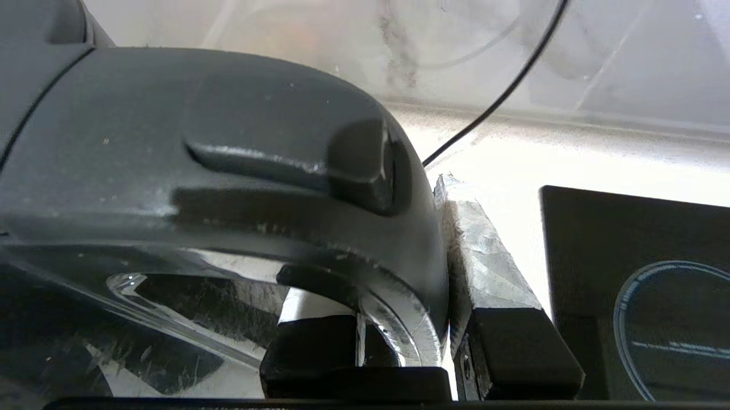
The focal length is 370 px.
- How far into the scene is pixel (674,392), counting from the camera?
- Roughly 14.2 in from the viewpoint.
- I need the actual distance from pixel (651,360) to pixel (697,352), not the on-screen one.
- Best guess: 2.1 in.
- Report the depth value at pixel (672,316).
- 15.7 in.
- What is the depth value of pixel (668,172)?
- Pixel (668,172) sits about 19.5 in away.
- Okay, pixel (482,109) versus pixel (651,360): which one's closer to the camera?
- Closer: pixel (651,360)
- What's the distance from my viewpoint to pixel (697,352)?
- Around 15.0 in.
